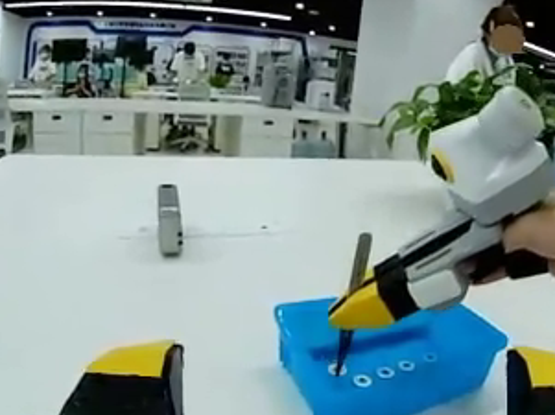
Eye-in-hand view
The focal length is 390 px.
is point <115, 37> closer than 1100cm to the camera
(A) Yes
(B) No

(A) Yes

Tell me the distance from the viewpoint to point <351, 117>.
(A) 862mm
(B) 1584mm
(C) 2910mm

(C) 2910mm

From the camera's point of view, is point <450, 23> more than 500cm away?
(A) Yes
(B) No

(B) No

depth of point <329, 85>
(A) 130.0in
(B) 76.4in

(A) 130.0in

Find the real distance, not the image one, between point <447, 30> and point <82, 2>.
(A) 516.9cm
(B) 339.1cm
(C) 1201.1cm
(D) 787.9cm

(A) 516.9cm

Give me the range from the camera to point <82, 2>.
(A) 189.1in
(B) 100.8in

(A) 189.1in

